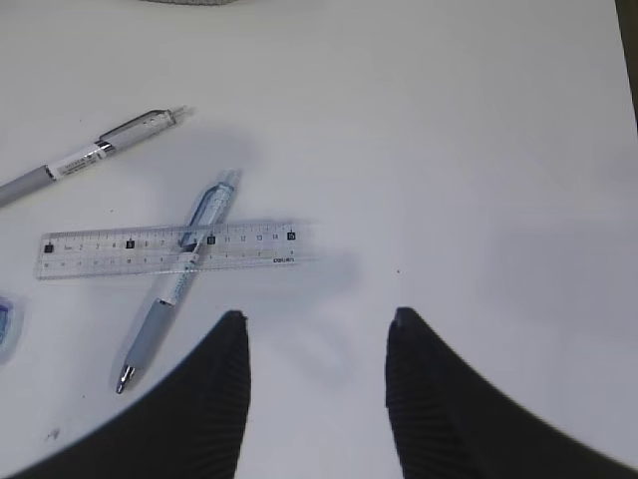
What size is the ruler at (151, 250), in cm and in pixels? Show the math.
Physical size ≈ 16.6 cm
Edges: (38, 256), (309, 242)
Apparent size = √((309 − 38)² + (256 − 242)²) = 271 px
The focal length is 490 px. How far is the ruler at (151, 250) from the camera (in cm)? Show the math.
Distance from the camera = focal length × physical size / apparent size = 490 × 16.6 / 271 = 30.0 cm
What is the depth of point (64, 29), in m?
0.346
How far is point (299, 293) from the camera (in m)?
0.313
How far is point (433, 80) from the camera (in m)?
0.369
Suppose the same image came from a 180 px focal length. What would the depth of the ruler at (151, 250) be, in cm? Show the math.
Distance from the camera = focal length × physical size / apparent size = 180 × 16.6 / 271 = 11.0 cm
